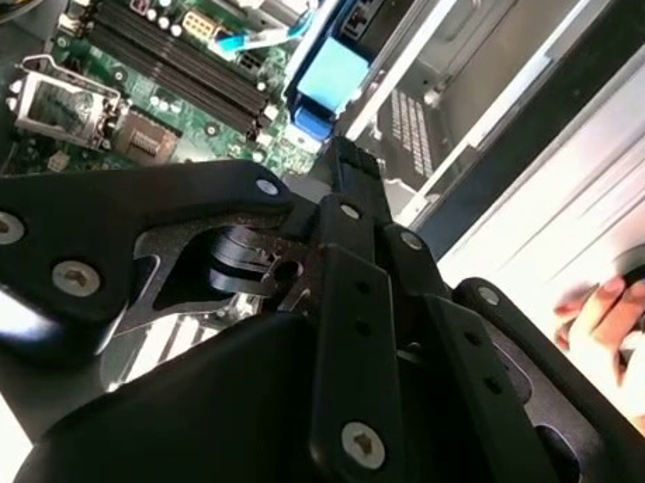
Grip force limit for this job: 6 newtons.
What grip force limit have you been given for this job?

My grip force limit for this job is 6 newtons.

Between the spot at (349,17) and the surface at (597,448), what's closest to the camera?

the surface at (597,448)

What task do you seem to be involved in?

I seem to be working on the inside of an open computer, probably to fit or remove a part.

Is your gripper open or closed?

It looks closed.

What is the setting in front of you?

I'm at an open computer case with a green circuit board inside, beside a pale surface.

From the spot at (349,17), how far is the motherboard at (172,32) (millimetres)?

190 mm

